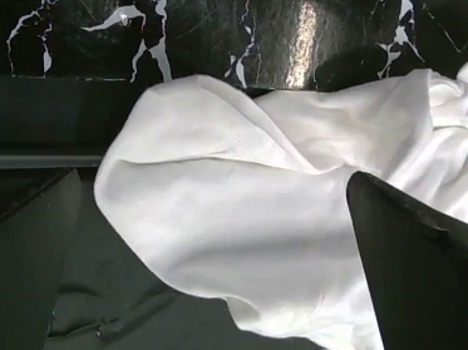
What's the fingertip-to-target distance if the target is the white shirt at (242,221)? 9.4 cm
